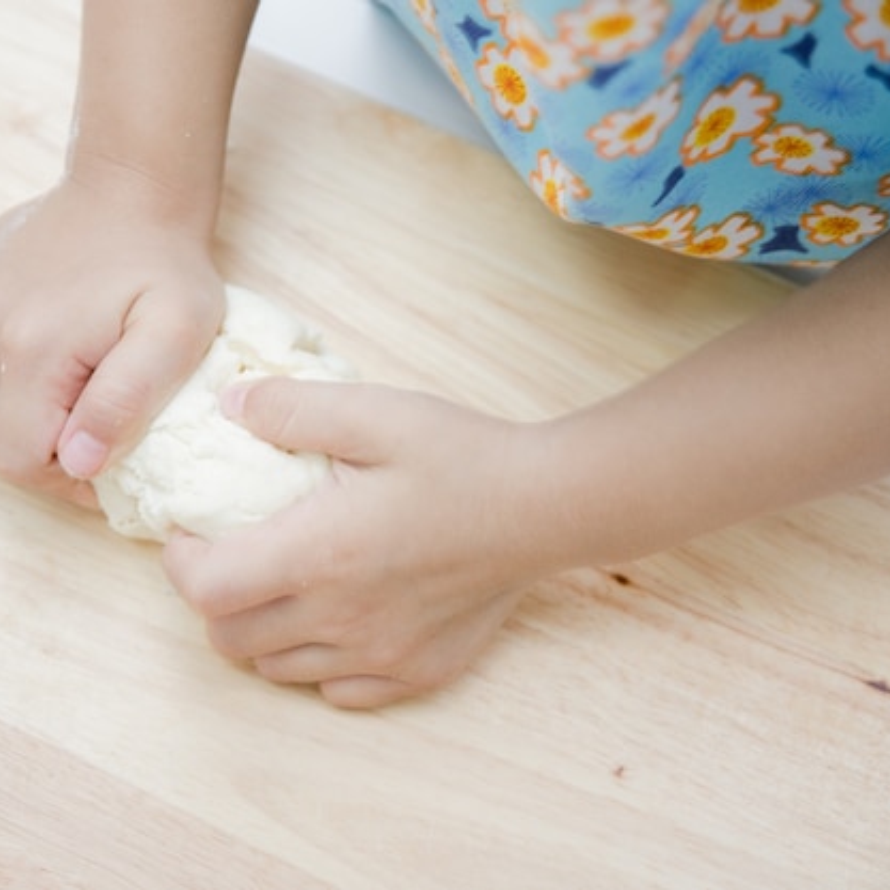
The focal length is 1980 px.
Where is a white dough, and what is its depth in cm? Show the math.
Pixel: (216, 447)
Opposite edges: (148, 536), (302, 321)
Span in pixels = √((302 - 148)² + (536 - 321)²) = 264 px
Actual span ≈ 7.0 cm
Depth = focal length × actual span / span in pixels = 1980 × 7.0 / 264 = 52.5 cm
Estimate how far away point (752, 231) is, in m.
0.54
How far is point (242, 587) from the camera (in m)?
0.52
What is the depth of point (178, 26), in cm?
53.1
